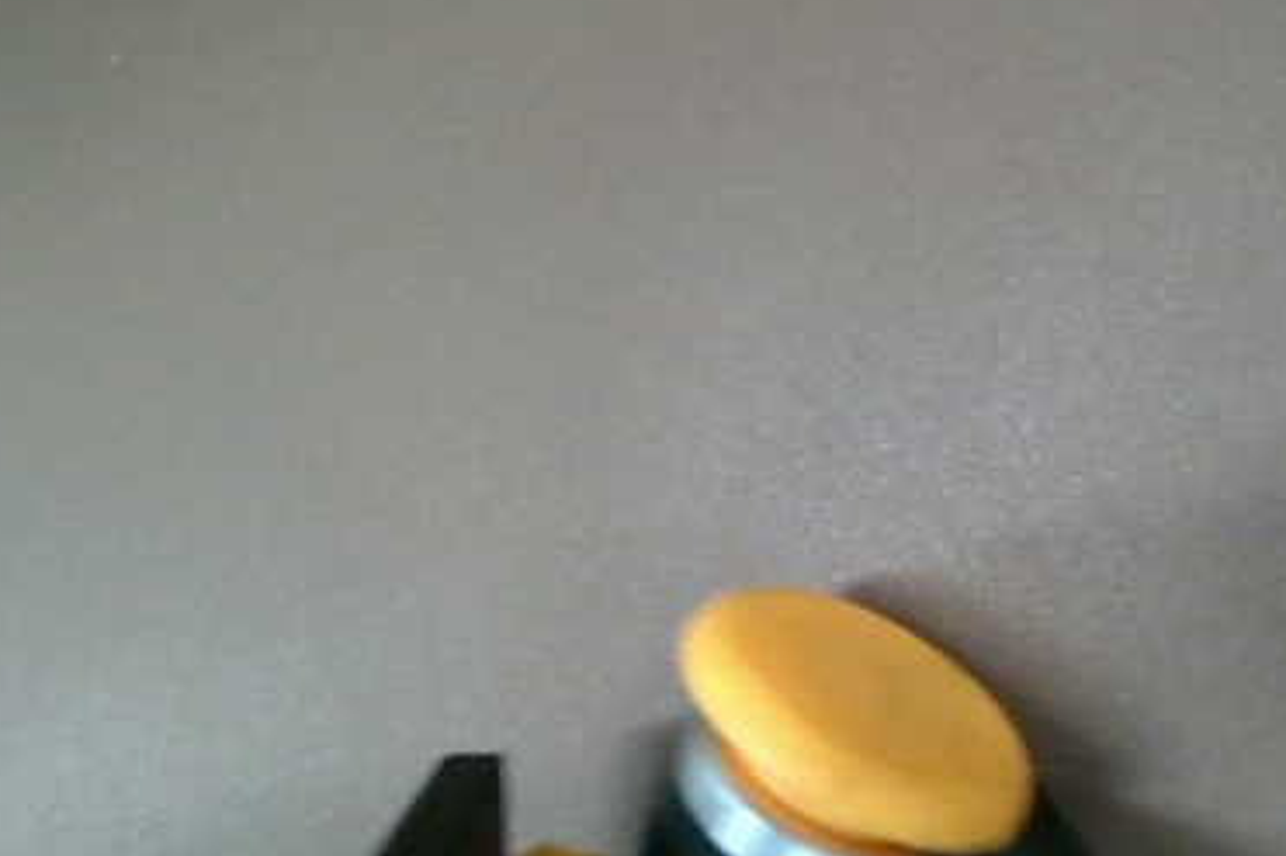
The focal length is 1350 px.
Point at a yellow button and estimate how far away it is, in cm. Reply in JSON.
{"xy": [826, 698], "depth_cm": 13.1}
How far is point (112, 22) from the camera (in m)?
0.23
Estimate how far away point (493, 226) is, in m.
0.19
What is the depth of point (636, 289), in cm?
17.9
